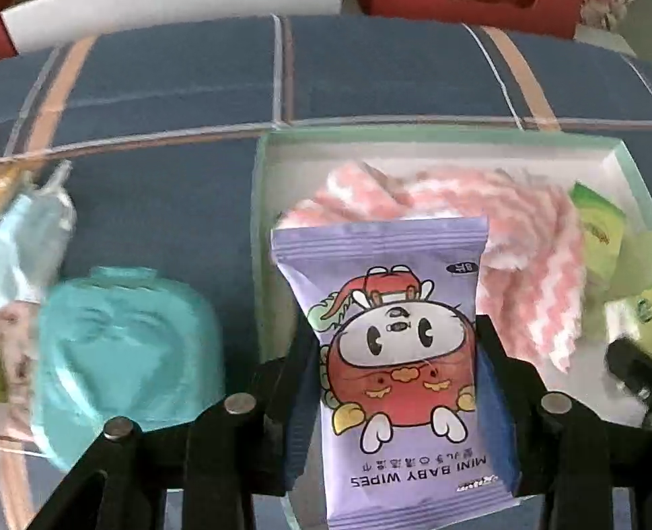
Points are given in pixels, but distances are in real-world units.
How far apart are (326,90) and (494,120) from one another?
14.4 cm

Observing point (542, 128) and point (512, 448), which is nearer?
point (512, 448)

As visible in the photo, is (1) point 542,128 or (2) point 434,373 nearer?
(2) point 434,373

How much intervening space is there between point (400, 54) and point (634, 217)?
25.6cm

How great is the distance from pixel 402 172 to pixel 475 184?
3.91 inches

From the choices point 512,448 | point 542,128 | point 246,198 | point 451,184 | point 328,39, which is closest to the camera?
point 512,448

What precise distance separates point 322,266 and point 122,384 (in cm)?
9.1

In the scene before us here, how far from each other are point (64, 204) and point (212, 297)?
0.125 m

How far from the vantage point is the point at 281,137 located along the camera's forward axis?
25.4cm

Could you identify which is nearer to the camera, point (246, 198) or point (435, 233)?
point (435, 233)

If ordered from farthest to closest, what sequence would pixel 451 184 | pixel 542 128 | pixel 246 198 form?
1. pixel 542 128
2. pixel 246 198
3. pixel 451 184

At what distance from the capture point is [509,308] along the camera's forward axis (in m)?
0.222

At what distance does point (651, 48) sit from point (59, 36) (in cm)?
142.8

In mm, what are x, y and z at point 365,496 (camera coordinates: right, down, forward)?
(8, 65, 102)

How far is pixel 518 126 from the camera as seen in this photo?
0.312 meters

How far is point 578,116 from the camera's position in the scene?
326 mm

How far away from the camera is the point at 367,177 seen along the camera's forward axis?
21.9 centimetres

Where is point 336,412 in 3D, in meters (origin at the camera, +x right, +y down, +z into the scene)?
(0.002, 0.039, 0.106)

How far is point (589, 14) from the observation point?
526 mm

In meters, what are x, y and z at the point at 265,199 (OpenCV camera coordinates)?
(-0.037, -0.039, 0.247)

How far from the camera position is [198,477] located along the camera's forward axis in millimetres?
63

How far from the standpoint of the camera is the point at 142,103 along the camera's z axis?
29.4 cm

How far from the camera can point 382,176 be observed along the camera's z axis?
0.732ft
